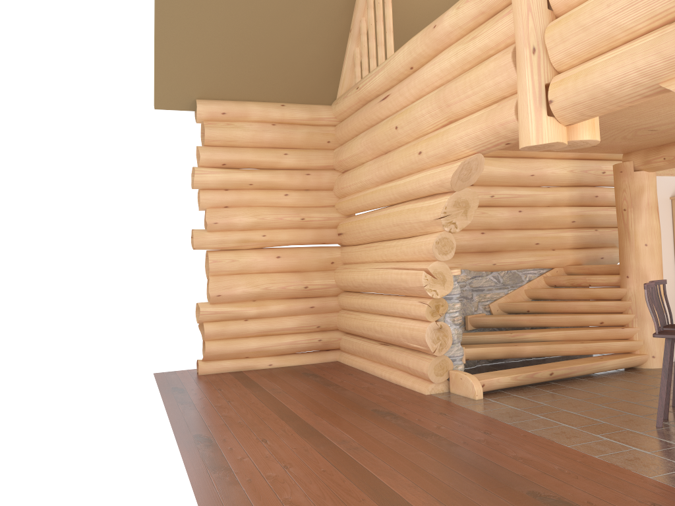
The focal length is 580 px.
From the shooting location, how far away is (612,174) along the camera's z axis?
9740mm

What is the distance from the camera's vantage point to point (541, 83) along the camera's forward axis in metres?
5.06

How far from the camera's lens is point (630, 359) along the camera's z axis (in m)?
7.94

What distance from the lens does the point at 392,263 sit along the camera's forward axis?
8.13 m

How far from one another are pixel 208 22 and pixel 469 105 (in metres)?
4.50

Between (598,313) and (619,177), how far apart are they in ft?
6.52

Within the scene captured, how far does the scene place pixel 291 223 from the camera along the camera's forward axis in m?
9.75

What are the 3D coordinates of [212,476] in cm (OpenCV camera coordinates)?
(-99, 177, 463)

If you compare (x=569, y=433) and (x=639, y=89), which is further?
(x=569, y=433)

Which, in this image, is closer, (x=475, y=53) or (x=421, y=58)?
(x=475, y=53)

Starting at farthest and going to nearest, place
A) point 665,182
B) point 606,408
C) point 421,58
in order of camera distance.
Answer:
point 665,182, point 421,58, point 606,408

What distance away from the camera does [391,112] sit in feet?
26.6

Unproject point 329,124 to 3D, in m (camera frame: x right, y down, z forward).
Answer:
(-0.14, -2.22, 10.06)

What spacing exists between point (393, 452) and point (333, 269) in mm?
5331

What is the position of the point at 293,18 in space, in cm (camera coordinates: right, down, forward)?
(-67, -361, 900)

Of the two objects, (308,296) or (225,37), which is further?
(308,296)

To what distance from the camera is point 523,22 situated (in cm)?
514

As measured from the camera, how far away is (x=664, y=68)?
3.97m

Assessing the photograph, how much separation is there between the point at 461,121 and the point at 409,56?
1570 millimetres

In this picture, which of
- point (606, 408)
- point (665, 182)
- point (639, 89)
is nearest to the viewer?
point (639, 89)

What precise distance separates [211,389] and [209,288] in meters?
1.80

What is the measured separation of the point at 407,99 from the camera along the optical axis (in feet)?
25.0

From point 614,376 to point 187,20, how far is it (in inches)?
305
